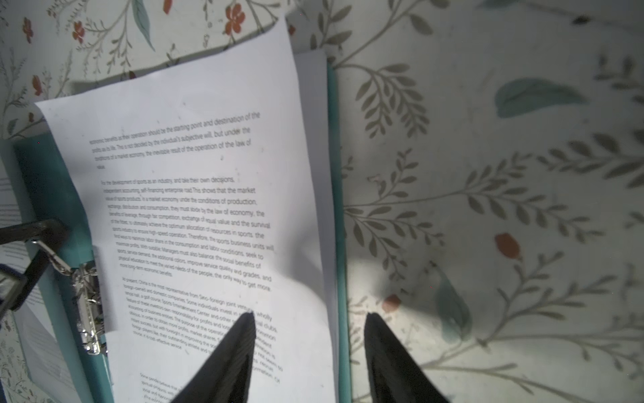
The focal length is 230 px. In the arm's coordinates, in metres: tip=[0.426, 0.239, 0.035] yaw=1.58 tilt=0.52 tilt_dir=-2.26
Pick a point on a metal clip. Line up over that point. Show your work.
Metal clip: at (63, 266)
Spot straight below the gripper: (324, 298)
Gap right in the image ≈ -0.217 m
Gap up in the image ≈ -0.015 m, ignoring height (the point only appears above the landing spot because of the viewpoint)
Image right, in the arm's axes = (cos(yaw), sin(yaw)) = (cos(1.58), sin(1.58)) = (-0.009, 1.000)
Image up, in the arm's axes = (-sin(yaw), cos(yaw)) = (-1.000, -0.009)
Move = gap right × image right + gap up × image up = -0.217 × (-0.009, 1.000) + (-0.015) × (-1.000, -0.009) = (0.017, -0.217) m
Goal = tip + move = (0.426, 0.239) + (0.017, -0.217) = (0.443, 0.022) m
Length of the move = √(0.017² + (-0.217)²) = 0.218 m
Lined up to begin with (within 0.02 m)? 0.218 ≥ 0.02, so no
